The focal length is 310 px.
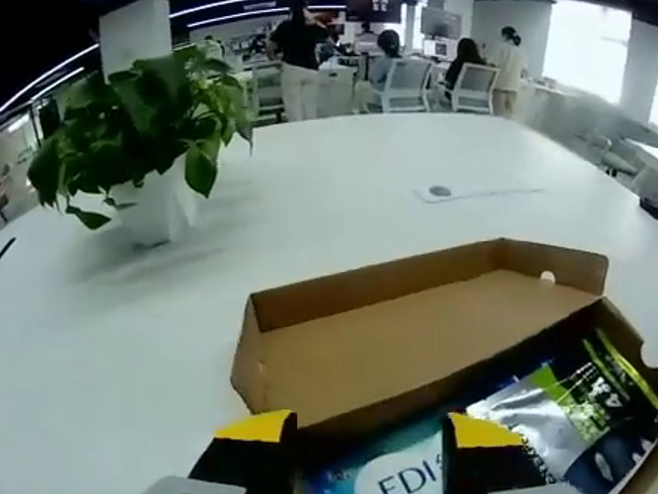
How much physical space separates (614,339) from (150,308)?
51.2 cm

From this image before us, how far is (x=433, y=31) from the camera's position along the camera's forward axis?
2.755 meters

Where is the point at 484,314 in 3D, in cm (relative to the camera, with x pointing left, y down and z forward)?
(-13.0, 5.6, 23.6)

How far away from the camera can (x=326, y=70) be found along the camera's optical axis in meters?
2.558

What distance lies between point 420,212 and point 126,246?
0.507 m

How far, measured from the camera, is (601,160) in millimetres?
1889

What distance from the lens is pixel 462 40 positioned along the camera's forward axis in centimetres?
231.3

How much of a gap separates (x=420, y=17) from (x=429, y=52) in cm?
46.5

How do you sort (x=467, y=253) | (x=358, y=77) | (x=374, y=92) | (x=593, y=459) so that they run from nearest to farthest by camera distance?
(x=593, y=459), (x=467, y=253), (x=374, y=92), (x=358, y=77)

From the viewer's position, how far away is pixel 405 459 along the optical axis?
0.547 feet

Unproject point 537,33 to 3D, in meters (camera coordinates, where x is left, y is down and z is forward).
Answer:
(-3.155, -3.609, 3.304)

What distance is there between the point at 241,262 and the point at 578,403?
15.83 inches

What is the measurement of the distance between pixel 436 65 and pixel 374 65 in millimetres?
837

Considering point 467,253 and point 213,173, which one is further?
point 213,173

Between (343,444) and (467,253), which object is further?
(467,253)

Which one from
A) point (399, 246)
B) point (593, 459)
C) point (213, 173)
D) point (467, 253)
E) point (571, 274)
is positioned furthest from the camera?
point (399, 246)

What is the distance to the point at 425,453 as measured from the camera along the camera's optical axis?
0.546ft

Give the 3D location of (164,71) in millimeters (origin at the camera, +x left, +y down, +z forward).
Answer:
(200, -208, 289)

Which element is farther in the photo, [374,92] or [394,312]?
[374,92]

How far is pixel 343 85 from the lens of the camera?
2.678 metres

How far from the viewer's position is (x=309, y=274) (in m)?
0.380

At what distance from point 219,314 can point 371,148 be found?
0.540 m

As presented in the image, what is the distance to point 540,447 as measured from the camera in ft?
0.446
